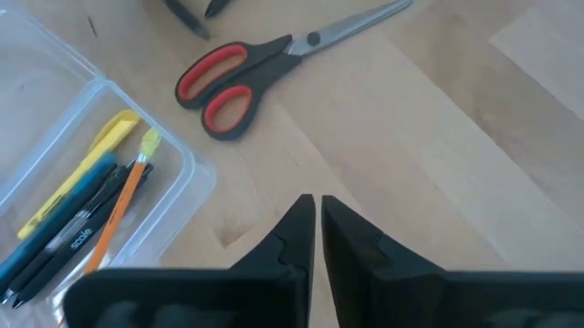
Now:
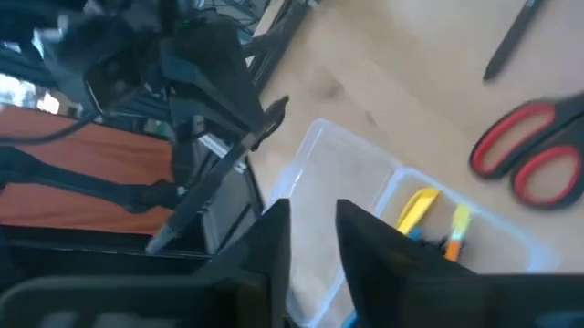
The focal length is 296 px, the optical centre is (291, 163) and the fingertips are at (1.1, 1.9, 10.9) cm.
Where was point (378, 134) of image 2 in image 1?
[95, 45]
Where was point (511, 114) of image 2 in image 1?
[216, 50]
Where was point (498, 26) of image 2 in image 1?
out of view
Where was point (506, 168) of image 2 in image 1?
[203, 100]
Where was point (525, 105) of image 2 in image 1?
[228, 44]
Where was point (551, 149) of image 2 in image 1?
[235, 88]
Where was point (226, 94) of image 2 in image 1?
out of view
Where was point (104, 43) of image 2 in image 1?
out of view
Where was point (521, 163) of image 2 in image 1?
[213, 97]
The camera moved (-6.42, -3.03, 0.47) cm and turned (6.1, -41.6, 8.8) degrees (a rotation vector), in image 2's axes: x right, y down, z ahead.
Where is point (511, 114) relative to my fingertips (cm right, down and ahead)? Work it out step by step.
In image 1: (216, 50)
Lens distortion: small
Corrected for the turn = (216, 50) rotated by (-6.1, 41.6, -8.8) degrees = (426, 75)
Shift in x = 426 - 511 = -85 px
Pixels from centre = 426 - 291 = 135 px
Depth = (focal length * move right - pixels from centre * move ahead) / shift = (296 * (-6.42) - 135 * 0.47) / (-85) = (-1900.32 - 63.45) / (-85) = -1963.77 / (-85) = 23.1 cm
Right of the camera ≈ 17.4 cm
Down from the camera ≈ -3.9 cm
From the fingertips = (right, down, depth) - fingertips = (17.4, -3.9, 23.1) - (1.1, 1.9, 10.9) = (16.3, -5.8, 12.2) cm
Between the fingers? no
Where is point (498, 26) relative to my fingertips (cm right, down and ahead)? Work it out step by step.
In image 1: out of view, so can't triangulate
Estimated depth ≈ 25.4 cm
Right of the camera ≈ 18.0 cm
Down from the camera ≈ -12.0 cm
From the fingertips = (right, down, depth) - fingertips = (18.0, -12.0, 25.4) - (1.1, 1.9, 10.9) = (16.9, -13.9, 14.5) cm
Between the fingers? no
